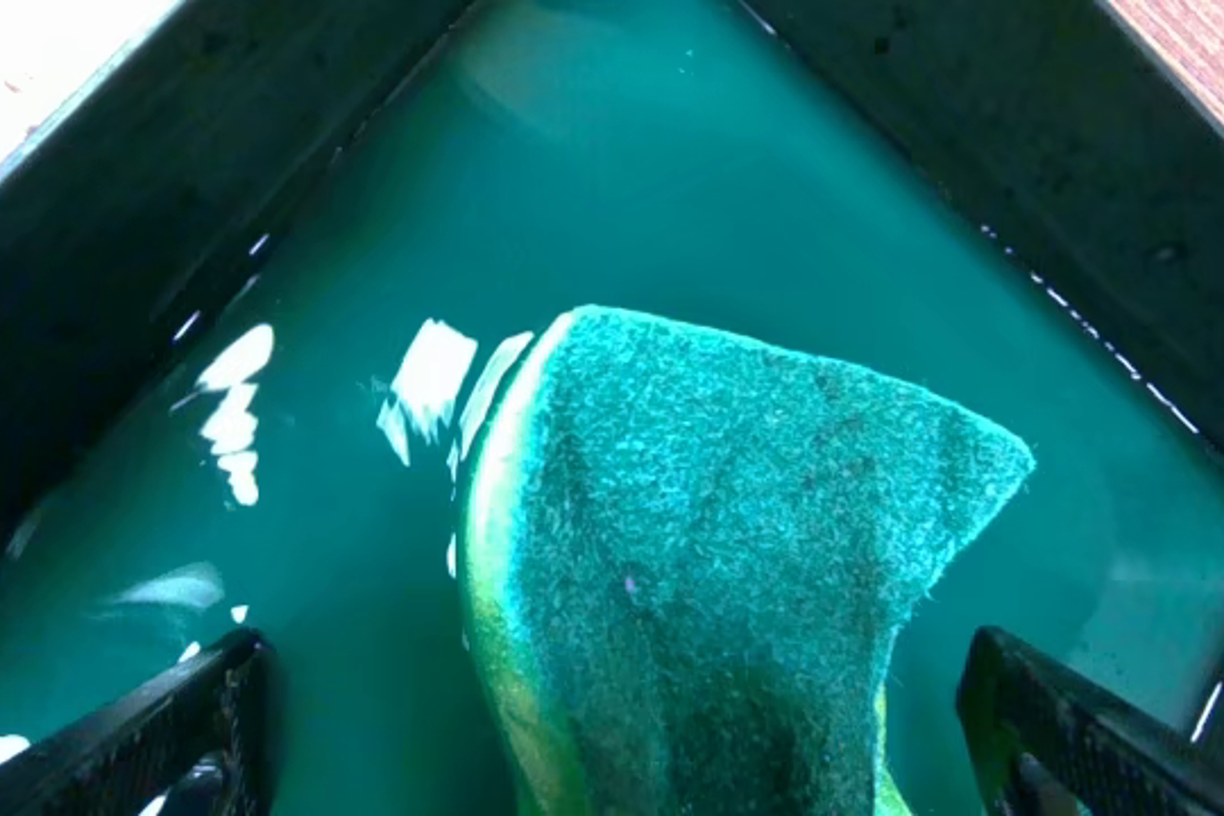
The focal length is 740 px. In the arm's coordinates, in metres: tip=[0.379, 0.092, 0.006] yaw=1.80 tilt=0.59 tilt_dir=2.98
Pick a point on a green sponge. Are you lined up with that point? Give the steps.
Green sponge: at (735, 490)
Where the gripper would land: (616, 670)
Offset right in the picture ~ 0.011 m
Offset up in the picture ~ 0.023 m
Picture right, in the arm's axes = (cos(yaw), sin(yaw)) = (cos(1.80), sin(1.80)) = (-0.227, 0.974)
Picture up, in the arm's axes = (-sin(yaw), cos(yaw)) = (-0.974, -0.227)
Move = offset right * picture right + offset up * picture up = 0.011 * (-0.227, 0.974) + 0.023 * (-0.974, -0.227) = (-0.025, 0.005) m
Goal = tip + move = (0.379, 0.092) + (-0.025, 0.005) = (0.354, 0.097) m
Distance to move = sqrt((-0.025)**2 + 0.005**2) = 0.025 m
Lined up (within 0.02 m)? 0.025 >= 0.02, so no
